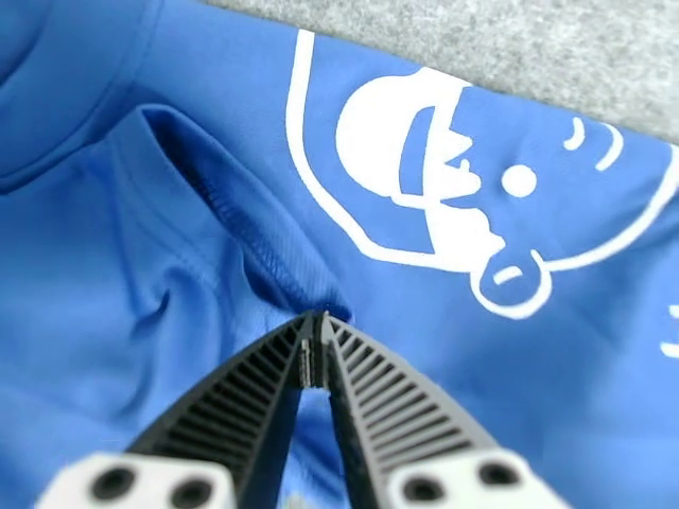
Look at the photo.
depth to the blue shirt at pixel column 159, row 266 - 14.6 cm
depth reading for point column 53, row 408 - 14.8 cm
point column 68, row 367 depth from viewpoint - 14.6 cm
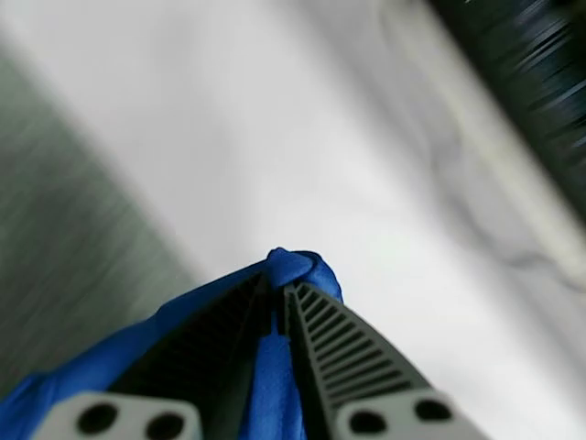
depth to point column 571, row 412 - 35.9 cm
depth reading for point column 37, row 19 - 37.4 cm
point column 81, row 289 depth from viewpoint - 30.7 cm
